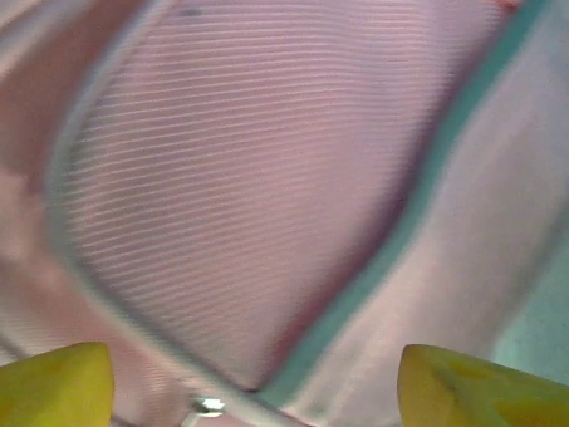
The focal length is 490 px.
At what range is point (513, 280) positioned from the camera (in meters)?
0.19

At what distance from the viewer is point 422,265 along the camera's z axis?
0.16 metres

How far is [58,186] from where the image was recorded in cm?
10.5

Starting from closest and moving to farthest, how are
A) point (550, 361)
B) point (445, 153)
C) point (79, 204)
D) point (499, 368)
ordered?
point (499, 368)
point (79, 204)
point (445, 153)
point (550, 361)

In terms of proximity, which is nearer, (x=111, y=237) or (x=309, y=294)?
(x=111, y=237)

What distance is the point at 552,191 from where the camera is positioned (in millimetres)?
197

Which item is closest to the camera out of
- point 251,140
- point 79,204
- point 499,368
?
point 499,368

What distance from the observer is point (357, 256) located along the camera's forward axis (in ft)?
0.49

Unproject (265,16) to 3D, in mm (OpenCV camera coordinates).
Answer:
(-5, -53, 130)

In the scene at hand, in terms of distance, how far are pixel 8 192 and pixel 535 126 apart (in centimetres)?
18.2

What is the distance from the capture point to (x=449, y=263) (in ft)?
0.56

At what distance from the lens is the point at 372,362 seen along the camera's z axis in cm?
15.1

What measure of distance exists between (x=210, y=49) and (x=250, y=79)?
0.045ft

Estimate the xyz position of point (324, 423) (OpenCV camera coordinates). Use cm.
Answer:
(1.1, 6.0, 14.3)

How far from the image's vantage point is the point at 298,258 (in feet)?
0.46

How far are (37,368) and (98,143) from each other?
51 millimetres

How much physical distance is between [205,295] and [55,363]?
5.0cm

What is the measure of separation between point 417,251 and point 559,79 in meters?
0.10

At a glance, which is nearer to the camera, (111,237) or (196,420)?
(111,237)

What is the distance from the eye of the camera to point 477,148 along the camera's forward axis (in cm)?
17.3

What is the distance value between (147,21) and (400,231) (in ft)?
0.31

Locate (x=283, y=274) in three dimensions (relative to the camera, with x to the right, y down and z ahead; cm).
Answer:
(-0.1, 1.7, 13.7)

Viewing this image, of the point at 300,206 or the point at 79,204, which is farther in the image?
the point at 300,206
